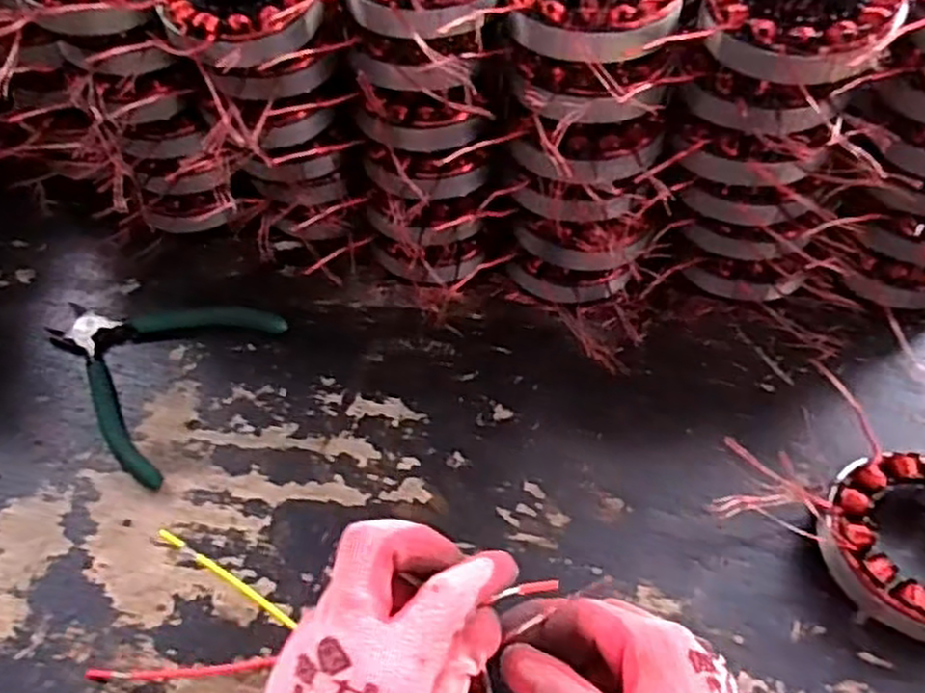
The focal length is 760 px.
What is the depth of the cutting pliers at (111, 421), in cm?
48.1
